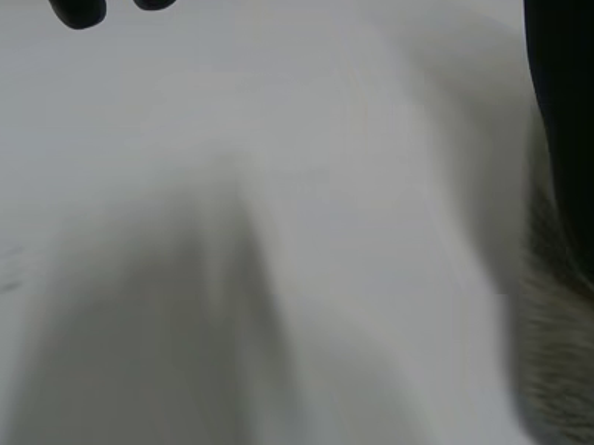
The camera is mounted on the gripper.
What's the 3D distance pixel (x=365, y=25) to pixel (x=254, y=52)?
A: 115 mm
B: 219 mm
C: 417 mm
Answer: A
How far into the scene is pixel (x=254, y=52), counting from the camera?
A: 233 mm
B: 500 mm
C: 1075 mm
Answer: B
Depth-wise, which is further back, pixel (x=368, y=111) or pixel (x=311, y=312)?
A: pixel (x=368, y=111)
B: pixel (x=311, y=312)
Answer: A
When you look at this picture and think about how far things are from the camera, which would you say is nearer, pixel (x=291, y=275) or pixel (x=201, y=101)?
A: pixel (x=201, y=101)
B: pixel (x=291, y=275)
Answer: B
